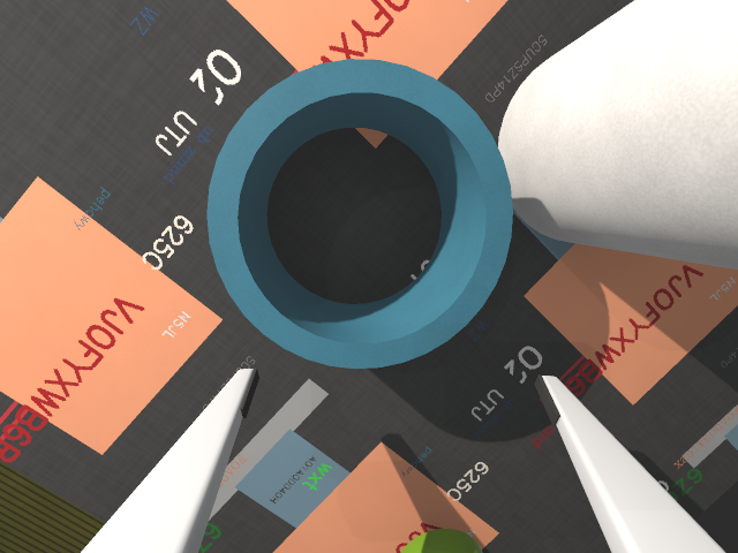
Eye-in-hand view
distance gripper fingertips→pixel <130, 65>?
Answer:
About 15.3 centimetres.
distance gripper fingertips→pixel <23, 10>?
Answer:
About 18.8 centimetres.
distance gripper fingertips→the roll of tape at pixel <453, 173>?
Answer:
About 7.4 centimetres.
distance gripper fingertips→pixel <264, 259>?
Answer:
About 6.3 centimetres.
